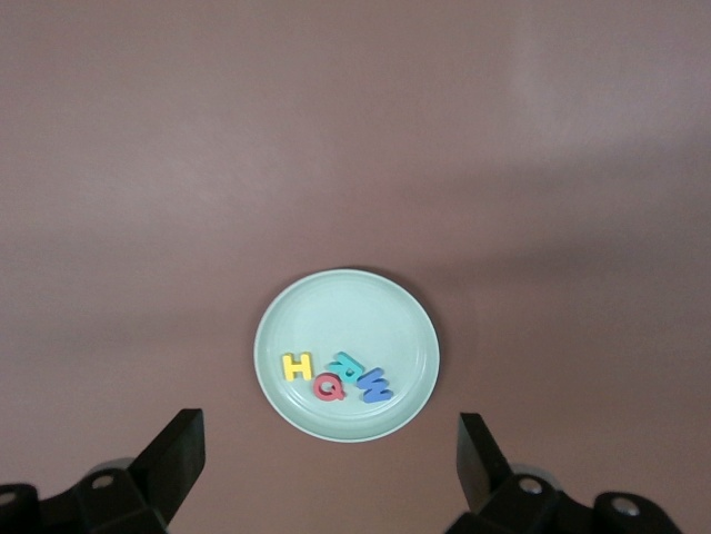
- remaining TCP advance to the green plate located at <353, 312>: 0.31 m
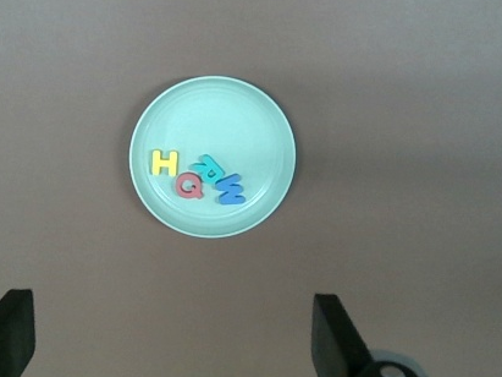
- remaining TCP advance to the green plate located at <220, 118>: 0.42 m
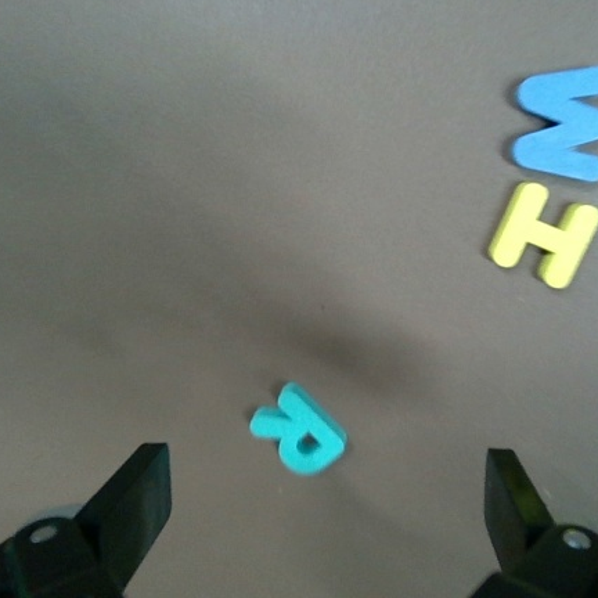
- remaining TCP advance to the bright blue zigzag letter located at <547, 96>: 0.03 m
